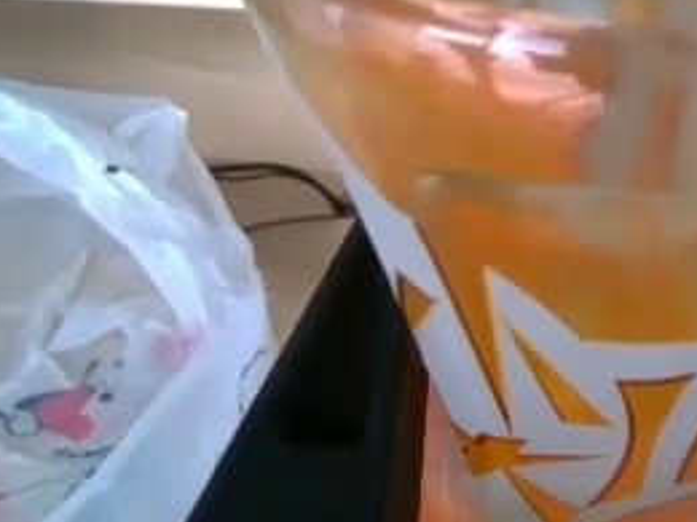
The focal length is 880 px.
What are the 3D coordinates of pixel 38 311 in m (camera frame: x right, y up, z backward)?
(-0.171, -0.028, -0.547)

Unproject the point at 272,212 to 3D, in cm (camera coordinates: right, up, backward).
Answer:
(-5.1, 3.4, -64.3)

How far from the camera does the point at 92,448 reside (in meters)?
0.45

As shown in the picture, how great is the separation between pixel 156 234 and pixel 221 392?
94 millimetres

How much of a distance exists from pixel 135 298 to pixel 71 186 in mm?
71

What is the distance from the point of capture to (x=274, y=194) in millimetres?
661

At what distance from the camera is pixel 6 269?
1.828ft

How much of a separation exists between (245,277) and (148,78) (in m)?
0.31

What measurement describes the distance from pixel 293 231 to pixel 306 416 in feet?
1.74

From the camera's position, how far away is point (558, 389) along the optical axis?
0.08 meters

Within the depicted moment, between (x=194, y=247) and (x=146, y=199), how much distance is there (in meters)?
0.03

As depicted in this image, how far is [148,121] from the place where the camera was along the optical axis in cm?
49.7

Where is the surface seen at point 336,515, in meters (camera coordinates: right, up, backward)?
(-0.001, -0.021, -0.075)

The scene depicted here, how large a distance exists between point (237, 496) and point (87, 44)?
2.227 feet

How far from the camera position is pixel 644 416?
0.08m

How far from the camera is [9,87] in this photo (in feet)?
1.60

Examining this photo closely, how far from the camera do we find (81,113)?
0.49m

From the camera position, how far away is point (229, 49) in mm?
656
